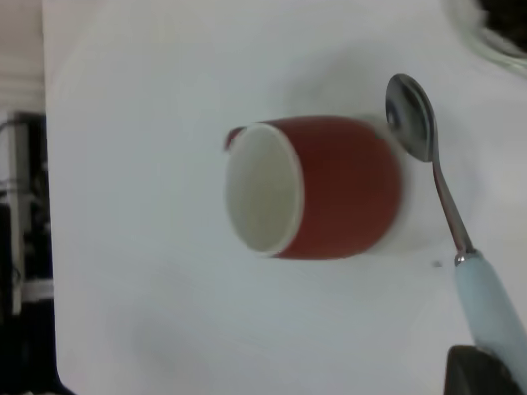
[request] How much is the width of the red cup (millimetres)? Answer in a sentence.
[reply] I'd put it at 111 mm.
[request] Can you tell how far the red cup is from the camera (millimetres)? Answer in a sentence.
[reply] The camera is 342 mm from the red cup.
